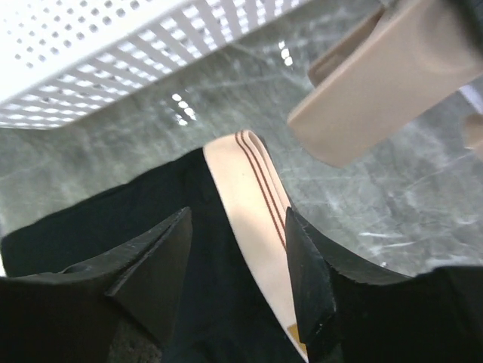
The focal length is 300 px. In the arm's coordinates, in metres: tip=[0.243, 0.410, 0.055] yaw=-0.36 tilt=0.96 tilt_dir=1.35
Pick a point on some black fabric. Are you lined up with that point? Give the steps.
Black fabric: at (227, 323)
Going straight down, the gripper lands at: (250, 213)
Offset right in the picture ~ -0.014 m
Offset up in the picture ~ -0.068 m
Picture right, in the arm's axes = (cos(yaw), sin(yaw)) = (cos(-0.36), sin(-0.36)) = (0.936, -0.352)
Picture up, in the arm's axes = (-sin(yaw), cos(yaw)) = (0.352, 0.936)
Move = offset right * picture right + offset up * picture up = -0.014 * (0.936, -0.352) + (-0.068) * (0.352, 0.936) = (-0.037, -0.059) m
Goal = tip + move = (0.243, 0.410) + (-0.037, -0.059) = (0.206, 0.351) m
Length of the move = sqrt((-0.037)**2 + (-0.059)**2) = 0.070 m
Lined up (within 0.02 m)? 0.070 >= 0.02, so no
